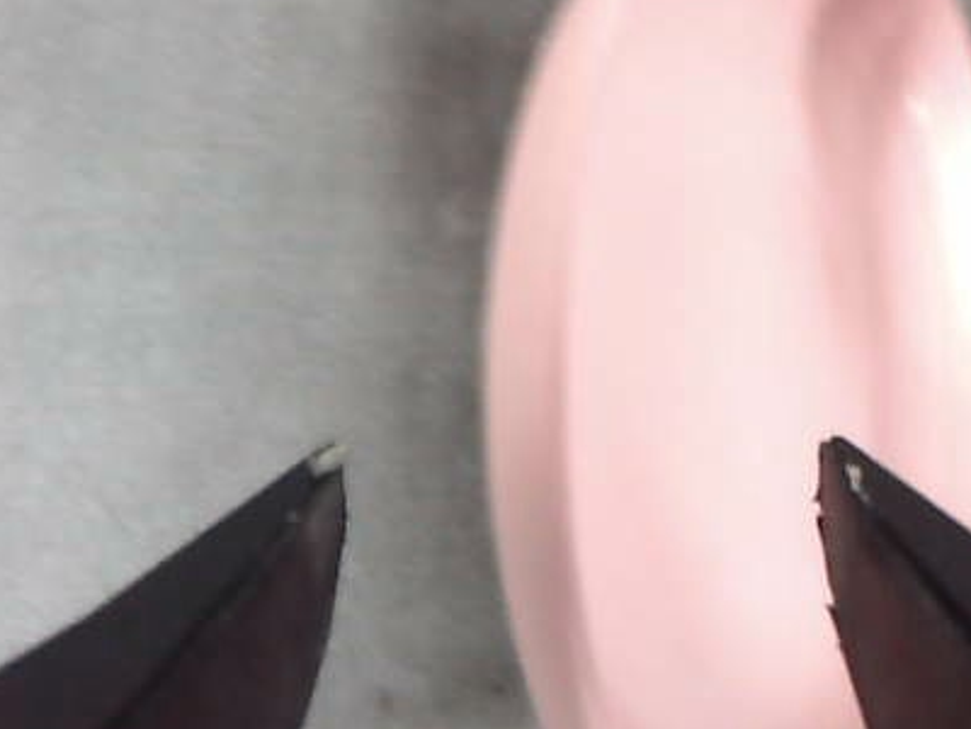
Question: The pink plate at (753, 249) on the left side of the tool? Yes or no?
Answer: No

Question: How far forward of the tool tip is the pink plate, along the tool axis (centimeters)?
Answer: 12.2 centimeters

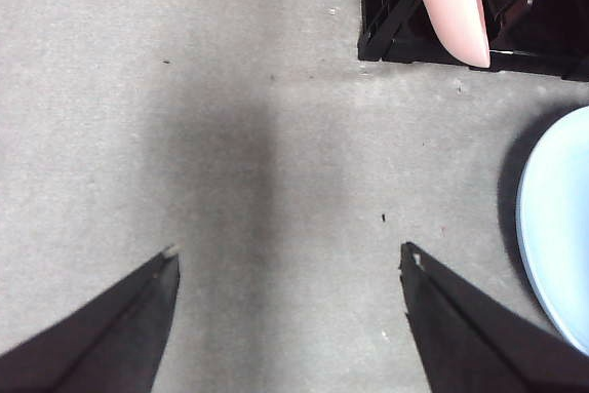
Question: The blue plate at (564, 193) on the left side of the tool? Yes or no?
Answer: No

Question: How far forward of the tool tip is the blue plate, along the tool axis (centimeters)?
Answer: 20.5 centimeters

